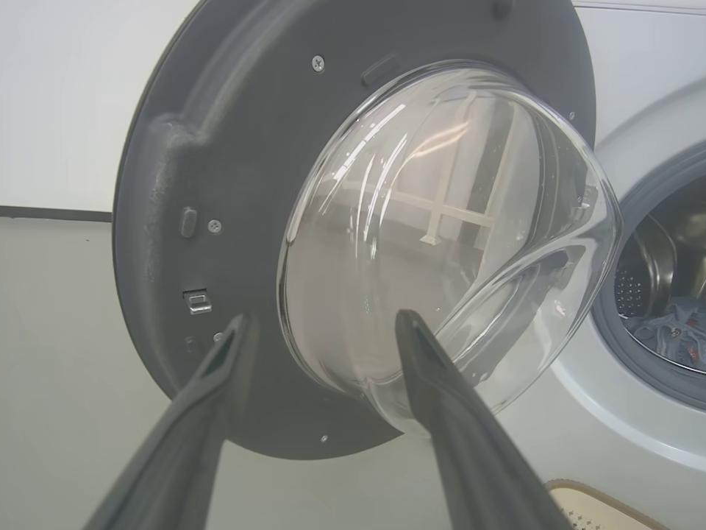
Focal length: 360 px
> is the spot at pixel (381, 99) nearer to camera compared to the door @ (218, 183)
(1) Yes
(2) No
2
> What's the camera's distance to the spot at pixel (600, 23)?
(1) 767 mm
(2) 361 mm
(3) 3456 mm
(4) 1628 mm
2
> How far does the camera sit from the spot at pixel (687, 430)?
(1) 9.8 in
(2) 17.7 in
2
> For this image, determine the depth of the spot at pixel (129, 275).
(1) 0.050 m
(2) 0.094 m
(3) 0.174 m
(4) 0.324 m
3
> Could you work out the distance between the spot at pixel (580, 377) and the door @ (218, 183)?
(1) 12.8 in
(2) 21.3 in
2
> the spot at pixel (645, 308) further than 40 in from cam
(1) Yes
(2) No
2
